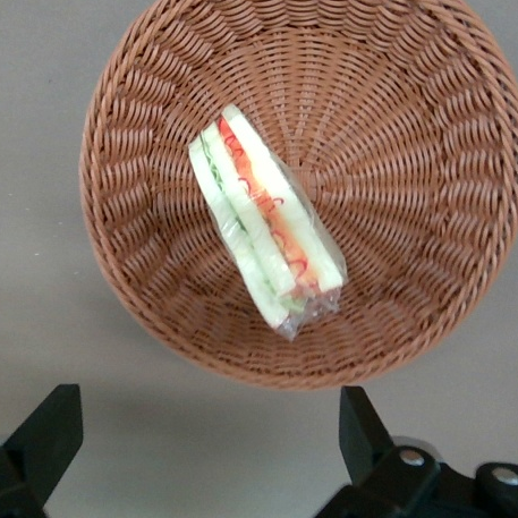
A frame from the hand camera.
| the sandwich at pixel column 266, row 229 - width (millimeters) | 54 |
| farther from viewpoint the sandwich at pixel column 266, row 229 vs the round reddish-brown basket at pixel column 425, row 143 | round reddish-brown basket |
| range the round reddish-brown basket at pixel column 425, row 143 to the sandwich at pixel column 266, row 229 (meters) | 0.151 |
